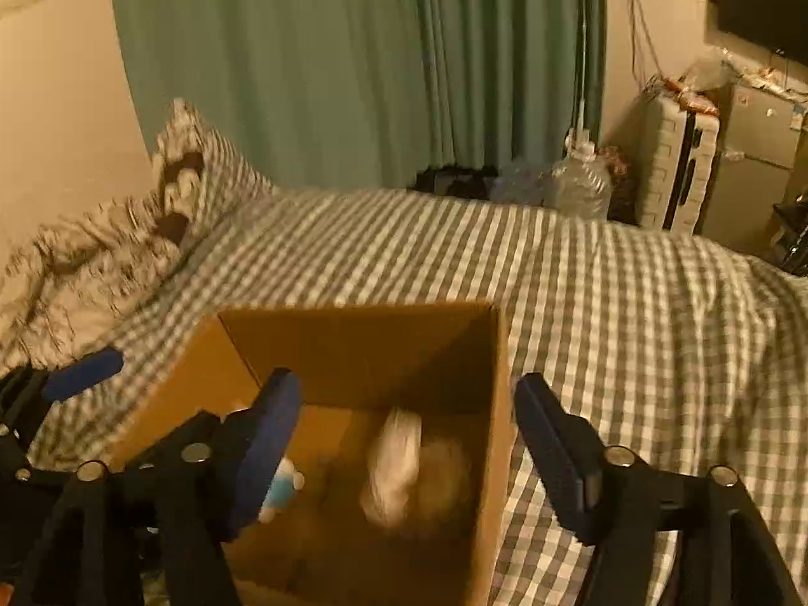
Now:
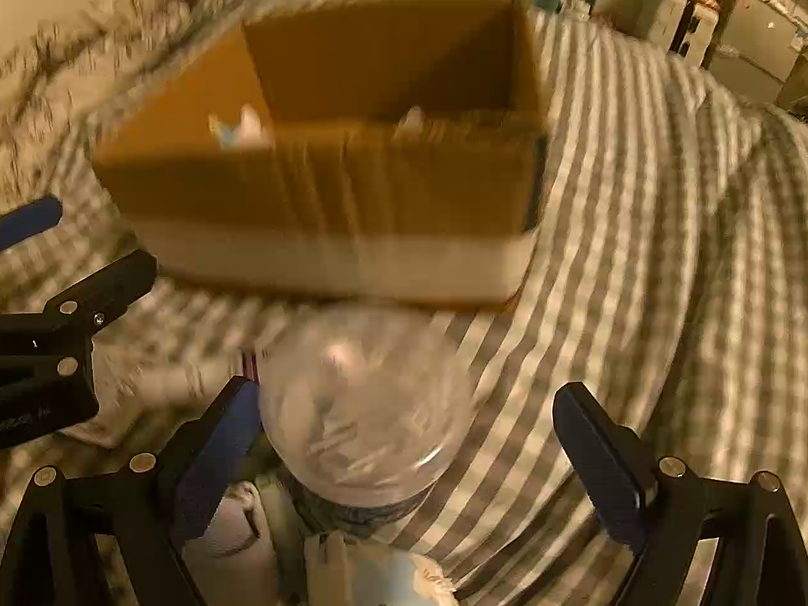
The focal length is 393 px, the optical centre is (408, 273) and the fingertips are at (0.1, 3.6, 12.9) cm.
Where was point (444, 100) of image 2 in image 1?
[427, 402]
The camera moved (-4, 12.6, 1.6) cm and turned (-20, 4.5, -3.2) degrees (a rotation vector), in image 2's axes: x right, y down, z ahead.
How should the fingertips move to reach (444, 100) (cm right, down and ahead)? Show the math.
Same point in image 1: (427, 402)
Lens distortion: too large to triangulate
Depth by eye ≈ 28.2 cm
Right of the camera ≈ 2.8 cm
Down from the camera ≈ -13.4 cm
From the fingertips = (right, down, depth) - fingertips = (2.8, -13.4, 28.2) - (0.1, 3.6, 12.9) = (2.7, -17.0, 15.3) cm
Between the fingers? no
